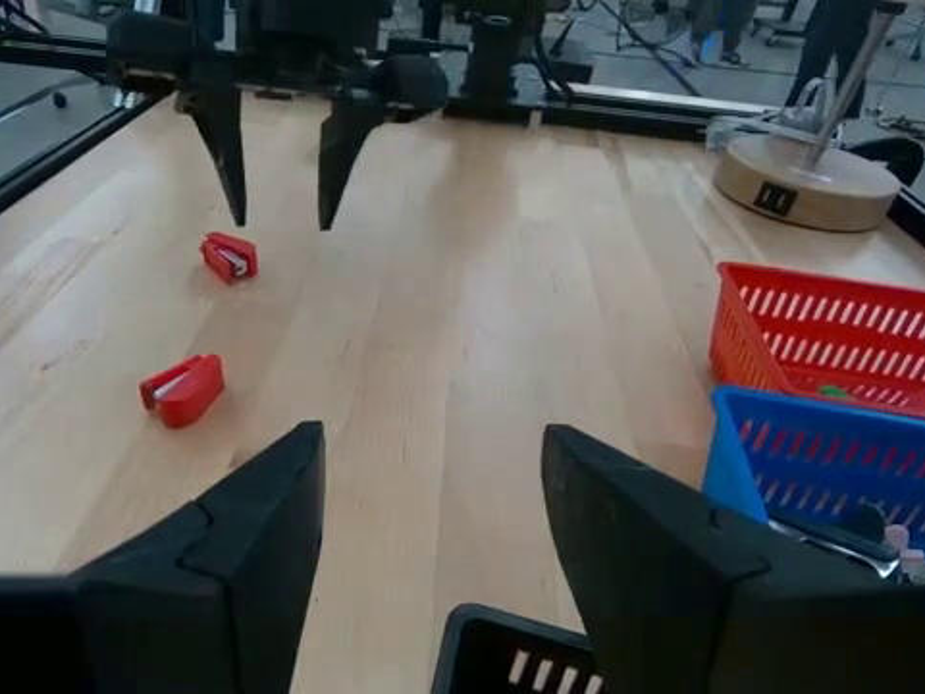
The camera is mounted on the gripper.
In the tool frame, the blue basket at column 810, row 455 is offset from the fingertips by 6.6 in right, 3.1 in down and 5.1 in forward.
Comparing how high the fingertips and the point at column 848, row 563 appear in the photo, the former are higher.
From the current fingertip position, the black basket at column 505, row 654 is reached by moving 1.0 in right, 3.3 in down and 1.3 in forward.
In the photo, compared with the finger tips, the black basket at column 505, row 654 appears lower.
